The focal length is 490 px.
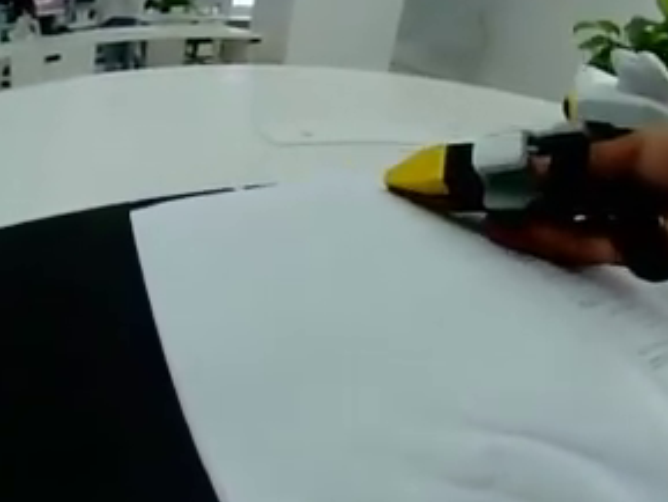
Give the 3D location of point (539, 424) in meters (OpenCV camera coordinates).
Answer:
(0.075, 0.062, 0.158)

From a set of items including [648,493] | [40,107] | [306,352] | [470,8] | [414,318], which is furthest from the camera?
[470,8]

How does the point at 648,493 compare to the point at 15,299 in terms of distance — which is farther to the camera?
the point at 15,299

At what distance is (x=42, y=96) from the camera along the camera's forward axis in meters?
0.674

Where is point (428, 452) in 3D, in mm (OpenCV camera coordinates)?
(30, 65, 145)

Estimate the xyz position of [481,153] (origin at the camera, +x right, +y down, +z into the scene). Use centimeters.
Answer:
(8.3, -5.9, 27.1)

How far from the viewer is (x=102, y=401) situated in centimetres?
15.5

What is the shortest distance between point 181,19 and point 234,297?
506.2 cm

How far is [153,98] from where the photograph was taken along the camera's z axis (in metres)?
0.619

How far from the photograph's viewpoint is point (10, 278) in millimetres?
217

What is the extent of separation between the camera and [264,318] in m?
0.204

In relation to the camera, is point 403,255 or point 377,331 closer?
point 377,331

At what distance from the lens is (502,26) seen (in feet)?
9.272

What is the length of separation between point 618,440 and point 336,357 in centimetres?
11.6

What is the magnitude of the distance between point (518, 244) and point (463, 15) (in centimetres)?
333.5

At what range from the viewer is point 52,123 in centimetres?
50.1

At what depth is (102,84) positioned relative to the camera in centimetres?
74.1

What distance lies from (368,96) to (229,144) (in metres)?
0.395

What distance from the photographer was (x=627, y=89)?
0.252 m

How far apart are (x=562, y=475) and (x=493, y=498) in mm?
29

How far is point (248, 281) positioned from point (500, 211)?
154 mm

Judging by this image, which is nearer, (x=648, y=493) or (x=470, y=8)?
(x=648, y=493)

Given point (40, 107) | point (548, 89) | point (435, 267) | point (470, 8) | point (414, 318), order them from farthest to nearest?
point (470, 8) → point (548, 89) → point (40, 107) → point (435, 267) → point (414, 318)
